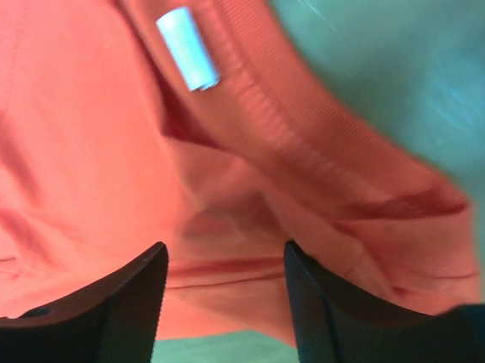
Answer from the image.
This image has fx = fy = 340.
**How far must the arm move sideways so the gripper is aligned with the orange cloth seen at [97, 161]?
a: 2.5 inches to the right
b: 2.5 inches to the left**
b

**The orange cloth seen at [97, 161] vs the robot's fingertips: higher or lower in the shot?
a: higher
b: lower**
a

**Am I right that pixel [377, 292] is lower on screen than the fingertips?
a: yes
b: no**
a

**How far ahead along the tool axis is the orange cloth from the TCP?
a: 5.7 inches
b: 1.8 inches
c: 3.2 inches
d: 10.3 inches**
b

